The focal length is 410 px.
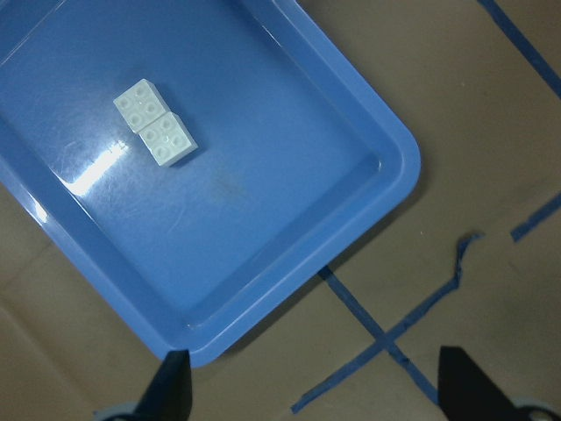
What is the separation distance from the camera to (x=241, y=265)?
1.137 ft

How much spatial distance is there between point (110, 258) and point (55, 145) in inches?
4.34

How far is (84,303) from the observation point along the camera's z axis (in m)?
0.36

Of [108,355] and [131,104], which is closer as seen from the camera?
[131,104]

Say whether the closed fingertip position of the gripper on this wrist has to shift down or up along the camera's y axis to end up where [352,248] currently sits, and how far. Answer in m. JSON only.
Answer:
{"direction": "up", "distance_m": 0.026}

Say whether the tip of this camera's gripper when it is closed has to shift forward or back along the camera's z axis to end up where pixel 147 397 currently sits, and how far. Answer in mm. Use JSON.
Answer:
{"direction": "back", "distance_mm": 47}

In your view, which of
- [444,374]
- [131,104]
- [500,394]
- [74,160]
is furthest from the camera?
[74,160]

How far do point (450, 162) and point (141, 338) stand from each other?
28.5 centimetres

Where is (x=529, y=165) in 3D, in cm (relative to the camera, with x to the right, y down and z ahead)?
(19.7, -3.6, 32.5)

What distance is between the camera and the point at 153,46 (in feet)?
1.12

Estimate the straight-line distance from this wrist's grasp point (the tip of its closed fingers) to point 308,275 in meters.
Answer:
0.15

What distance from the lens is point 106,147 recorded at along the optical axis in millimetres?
349

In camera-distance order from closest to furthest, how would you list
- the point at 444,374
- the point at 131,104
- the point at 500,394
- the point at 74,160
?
the point at 500,394, the point at 444,374, the point at 131,104, the point at 74,160

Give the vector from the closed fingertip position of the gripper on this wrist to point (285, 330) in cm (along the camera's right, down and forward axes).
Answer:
(-0.9, 4.5, 18.8)

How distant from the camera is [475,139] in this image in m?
0.33

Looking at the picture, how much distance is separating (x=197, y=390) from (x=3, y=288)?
0.20 m

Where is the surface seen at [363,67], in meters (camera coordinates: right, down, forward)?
(0.065, -0.115, 0.330)

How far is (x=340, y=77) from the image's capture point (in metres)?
0.30

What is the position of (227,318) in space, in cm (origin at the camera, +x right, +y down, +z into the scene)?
(-4.5, 8.8, 33.3)

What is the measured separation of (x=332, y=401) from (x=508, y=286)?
17.5cm

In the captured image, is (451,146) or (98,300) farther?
(98,300)

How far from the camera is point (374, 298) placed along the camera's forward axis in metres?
0.34

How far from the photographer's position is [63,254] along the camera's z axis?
35.9cm

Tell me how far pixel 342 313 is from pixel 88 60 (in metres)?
0.30

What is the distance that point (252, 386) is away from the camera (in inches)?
13.92

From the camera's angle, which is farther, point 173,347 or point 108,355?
point 108,355

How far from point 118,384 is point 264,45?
1.050 ft
